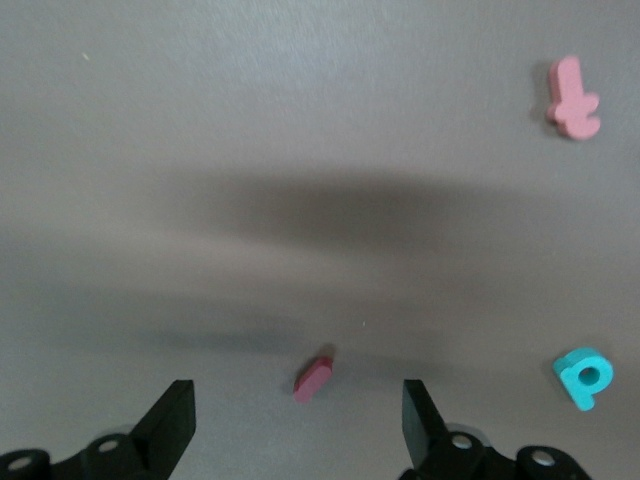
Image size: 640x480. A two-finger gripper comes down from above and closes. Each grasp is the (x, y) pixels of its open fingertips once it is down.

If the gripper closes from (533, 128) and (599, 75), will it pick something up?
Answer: Yes

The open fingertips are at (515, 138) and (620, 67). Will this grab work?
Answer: Yes

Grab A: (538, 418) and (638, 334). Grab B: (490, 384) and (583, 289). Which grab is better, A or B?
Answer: A

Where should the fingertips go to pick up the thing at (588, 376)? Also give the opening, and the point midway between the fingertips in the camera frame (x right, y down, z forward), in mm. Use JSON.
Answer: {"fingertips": [[543, 396], [627, 352]], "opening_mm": 47, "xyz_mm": [139, 69, 204]}

